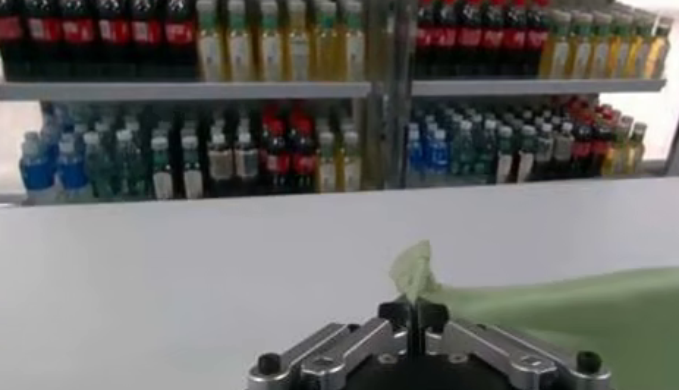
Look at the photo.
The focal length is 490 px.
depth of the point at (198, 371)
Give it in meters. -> 0.319 meters.
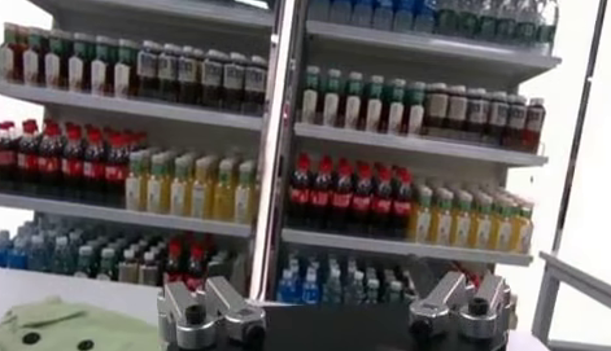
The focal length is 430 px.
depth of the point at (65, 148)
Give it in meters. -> 1.472 meters.
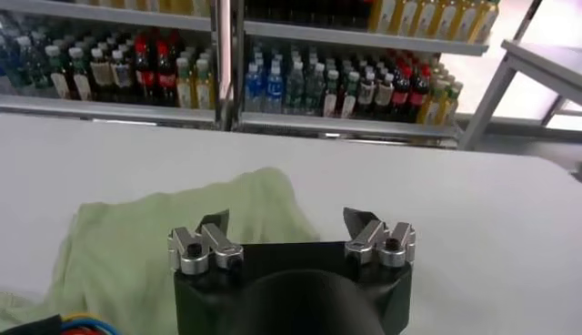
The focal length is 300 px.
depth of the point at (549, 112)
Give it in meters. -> 1.955 meters.
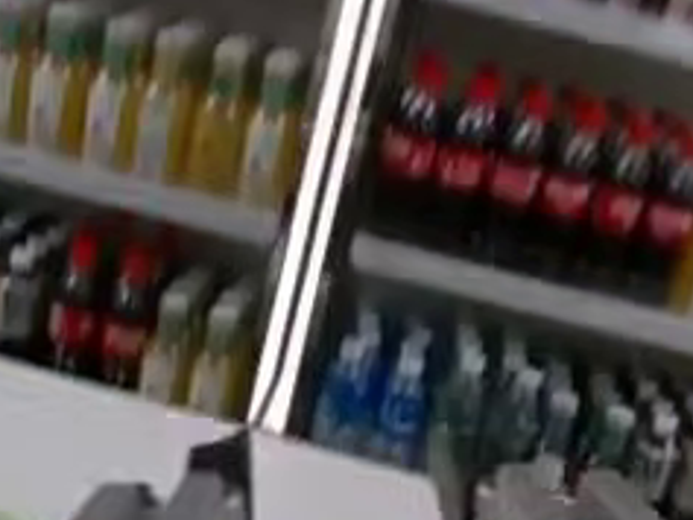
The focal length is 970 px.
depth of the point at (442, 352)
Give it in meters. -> 1.415 meters.
